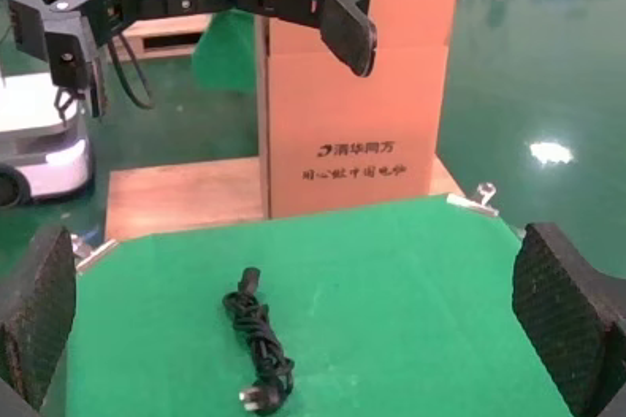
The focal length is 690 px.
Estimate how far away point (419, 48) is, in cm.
149.4
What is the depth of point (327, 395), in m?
0.713
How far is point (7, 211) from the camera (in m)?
2.342
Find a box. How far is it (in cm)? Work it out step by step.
Location: (346, 124)
Opposite edges: (259, 82), (444, 82)
Size in the image = 444 − 259 = 185 px
Real size ≈ 41.7 cm
Distance from the camera = focal length × real size / size in the image = 690 × 41.7 / 185 = 155.5 cm
